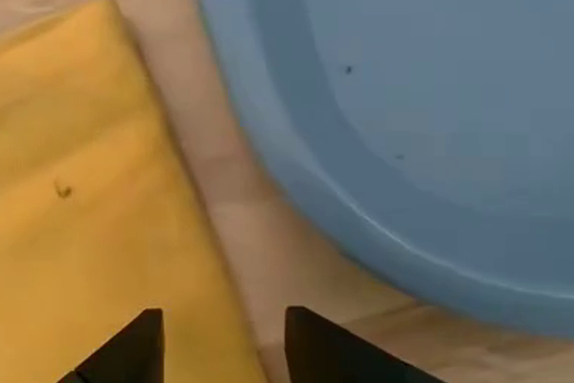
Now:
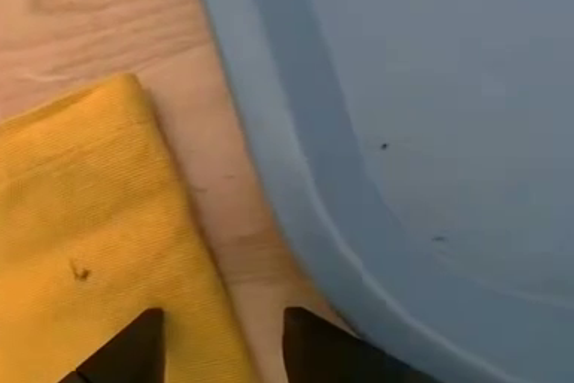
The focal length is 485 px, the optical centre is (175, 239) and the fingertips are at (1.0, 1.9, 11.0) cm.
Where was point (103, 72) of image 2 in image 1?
[84, 0]
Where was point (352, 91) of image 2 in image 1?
[315, 16]
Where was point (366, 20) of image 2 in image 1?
out of view
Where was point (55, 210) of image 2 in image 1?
[39, 132]
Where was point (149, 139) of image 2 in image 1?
[128, 61]
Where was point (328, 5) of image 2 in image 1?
out of view
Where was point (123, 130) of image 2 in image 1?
[102, 52]
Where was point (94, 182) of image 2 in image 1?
[76, 104]
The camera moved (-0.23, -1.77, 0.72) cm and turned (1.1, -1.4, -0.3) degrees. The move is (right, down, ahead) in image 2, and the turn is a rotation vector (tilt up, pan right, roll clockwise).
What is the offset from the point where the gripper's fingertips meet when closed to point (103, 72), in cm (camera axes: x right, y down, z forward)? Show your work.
Same point in image 1: (84, 0)
Lens distortion: small
Corrected for the turn = (84, 0) rotated by (-1.1, 1.4, 0.3) degrees = (98, 12)
Shift in y = 12 - 72 = -60 px
Pixels from centre = 12 - 239 = -227 px
Depth = (focal length * move down - pixels from centre * move ahead) / shift = (485 * (-1.77) - (-227) * 0.72) / (-60) = (-858.45 - (-163.44)) / (-60) = -695.01 / (-60) = 11.6 cm
Right of the camera = (x - centre x) * depth / focal length = (103 - 175) * 11.6 / 485 = -1.7 cm
Down from the camera = (y - centre y) * depth / focal length = (72 - 239) * 11.6 / 485 = -4.0 cm
From the fingertips = (right, down, depth) - fingertips = (-1.7, -4.0, 11.6) - (1.0, 1.9, 11.0) = (-2.7, -5.9, 0.6) cm
Between the fingers? no
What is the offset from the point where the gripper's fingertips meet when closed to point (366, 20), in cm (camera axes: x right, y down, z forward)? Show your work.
Same point in image 1: out of view, so can't triangulate
Depth ~ 9.4 cm
Right of the camera = (x - centre x) * depth / focal length = (366 - 175) * 9.4 / 485 = 3.7 cm
Down from the camera = (y - centre y) * depth / focal length = (20 - 239) * 9.4 / 485 = -4.2 cm
From the fingertips = (right, down, depth) - fingertips = (3.7, -4.2, 9.4) - (1.0, 1.9, 11.0) = (2.7, -6.1, -1.6) cm
Between the fingers? no
